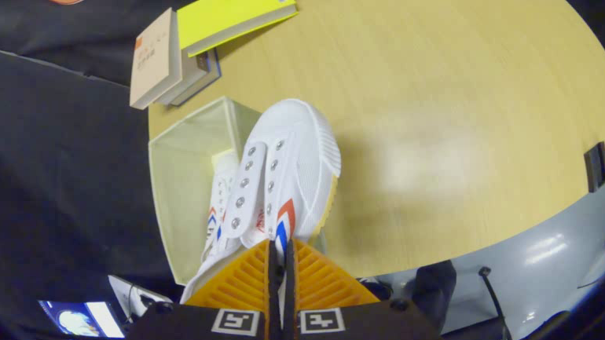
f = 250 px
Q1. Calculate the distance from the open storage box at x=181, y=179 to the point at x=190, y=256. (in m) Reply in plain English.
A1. The actual distance between the open storage box at x=181, y=179 and the point at x=190, y=256 is close to 0.15 m.

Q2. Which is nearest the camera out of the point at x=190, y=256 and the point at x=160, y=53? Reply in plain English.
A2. Between the point at x=160, y=53 and the point at x=190, y=256, the nearer to the camera turns out to be the point at x=190, y=256.

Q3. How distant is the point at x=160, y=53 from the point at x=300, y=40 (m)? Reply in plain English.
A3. As the crow flies, the point at x=300, y=40 to the point at x=160, y=53 is 0.31 m.

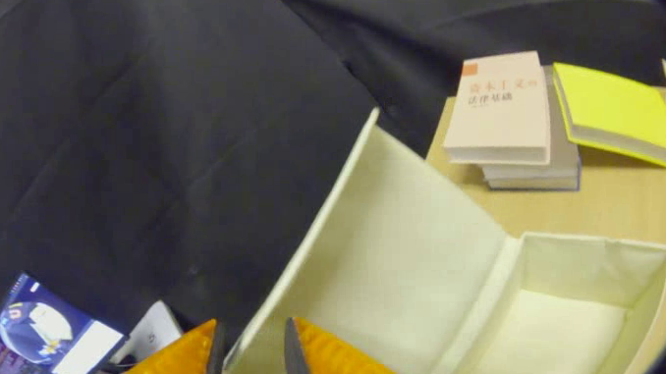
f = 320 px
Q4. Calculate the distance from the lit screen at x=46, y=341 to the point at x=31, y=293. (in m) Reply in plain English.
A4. The actual distance between the lit screen at x=46, y=341 and the point at x=31, y=293 is close to 0.14 m.

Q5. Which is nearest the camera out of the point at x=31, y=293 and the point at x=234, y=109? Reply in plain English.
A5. Between the point at x=234, y=109 and the point at x=31, y=293, the nearer to the camera turns out to be the point at x=31, y=293.

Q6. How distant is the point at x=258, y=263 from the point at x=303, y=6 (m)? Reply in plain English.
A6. As the crow flies, the point at x=303, y=6 to the point at x=258, y=263 is 0.82 m.

